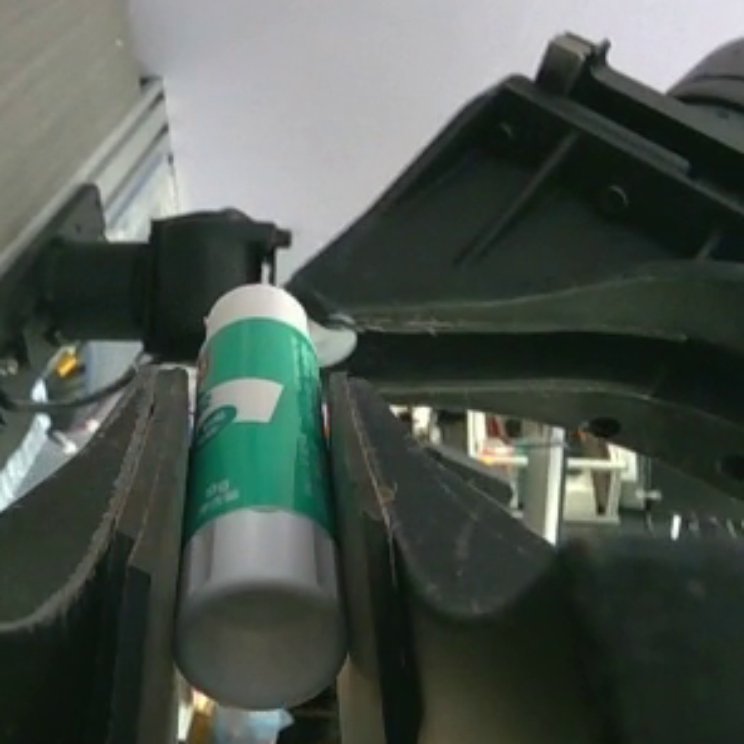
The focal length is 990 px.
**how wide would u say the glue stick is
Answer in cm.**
1.7 centimetres

